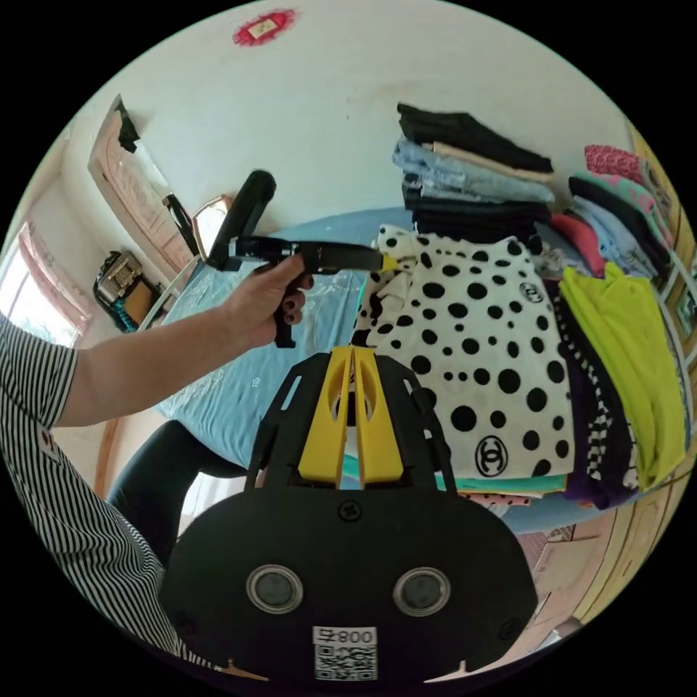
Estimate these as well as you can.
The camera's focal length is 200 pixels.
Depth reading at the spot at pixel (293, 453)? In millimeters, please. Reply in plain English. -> Relative to the camera, the spot at pixel (293, 453) sits at a depth of 63 millimeters.
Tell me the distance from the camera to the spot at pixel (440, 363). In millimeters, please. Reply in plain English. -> The picture puts the spot at pixel (440, 363) at a depth of 240 millimeters.
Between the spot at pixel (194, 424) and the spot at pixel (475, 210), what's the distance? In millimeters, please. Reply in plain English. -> The distance separating the spot at pixel (194, 424) and the spot at pixel (475, 210) is roughly 965 millimeters.
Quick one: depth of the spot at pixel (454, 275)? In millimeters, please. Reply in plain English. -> The depth of the spot at pixel (454, 275) is 292 millimeters.
